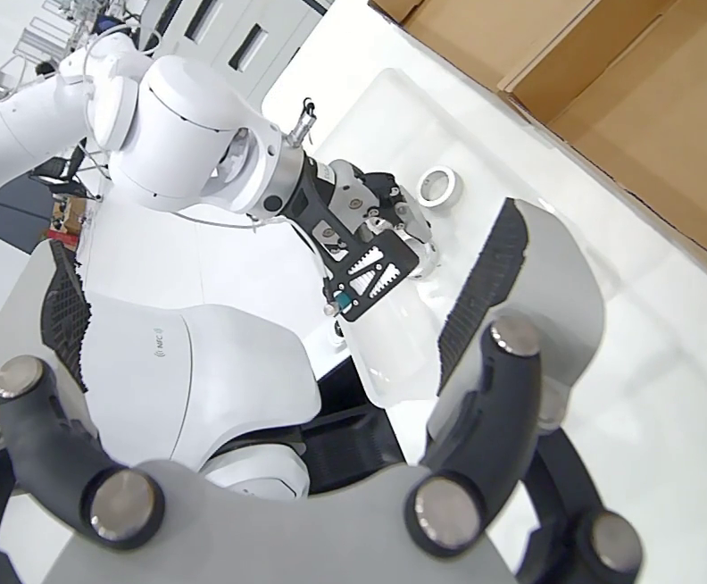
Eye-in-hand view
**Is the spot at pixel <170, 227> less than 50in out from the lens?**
no

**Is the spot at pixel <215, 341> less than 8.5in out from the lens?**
no

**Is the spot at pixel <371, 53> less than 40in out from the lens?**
yes

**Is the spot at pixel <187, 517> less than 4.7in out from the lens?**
yes

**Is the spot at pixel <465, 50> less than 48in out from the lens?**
yes

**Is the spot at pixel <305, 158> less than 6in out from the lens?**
no

